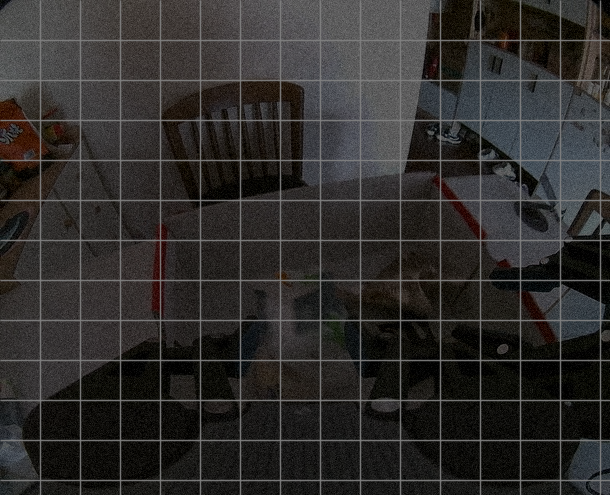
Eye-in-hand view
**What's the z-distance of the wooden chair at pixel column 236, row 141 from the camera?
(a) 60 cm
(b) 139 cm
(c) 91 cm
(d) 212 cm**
c

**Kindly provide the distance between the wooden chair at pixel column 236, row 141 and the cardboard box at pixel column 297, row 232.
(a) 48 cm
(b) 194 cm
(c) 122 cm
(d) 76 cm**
d

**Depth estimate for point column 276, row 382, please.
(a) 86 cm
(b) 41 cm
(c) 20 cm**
c

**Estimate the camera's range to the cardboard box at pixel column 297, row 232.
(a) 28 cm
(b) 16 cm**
a

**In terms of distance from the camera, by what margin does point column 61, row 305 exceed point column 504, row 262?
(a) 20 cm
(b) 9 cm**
b

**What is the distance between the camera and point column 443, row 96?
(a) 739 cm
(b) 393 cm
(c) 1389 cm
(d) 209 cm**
d

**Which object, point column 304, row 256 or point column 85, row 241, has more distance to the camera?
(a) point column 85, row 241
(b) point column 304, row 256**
a

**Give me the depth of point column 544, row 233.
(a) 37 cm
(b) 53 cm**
a

